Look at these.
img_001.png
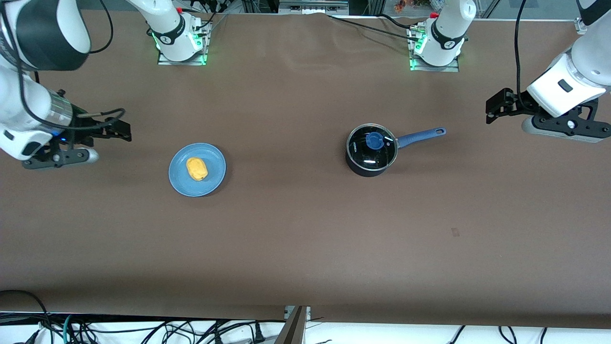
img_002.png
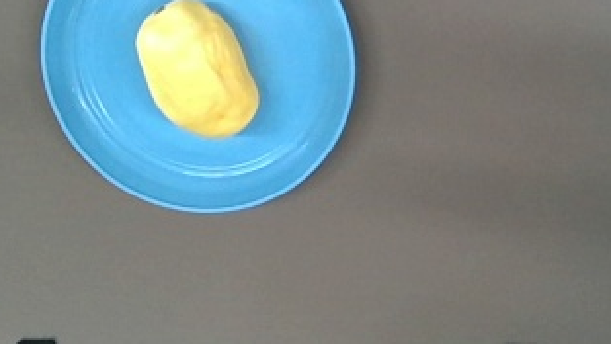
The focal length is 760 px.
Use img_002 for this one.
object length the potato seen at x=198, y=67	8.6 cm
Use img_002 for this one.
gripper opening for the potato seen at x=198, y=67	6.0 cm
